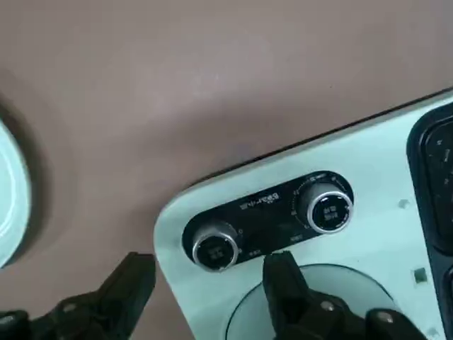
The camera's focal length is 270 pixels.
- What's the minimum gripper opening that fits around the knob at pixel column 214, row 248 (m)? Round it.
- 0.03 metres
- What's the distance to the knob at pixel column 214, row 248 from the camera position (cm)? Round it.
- 19 centimetres
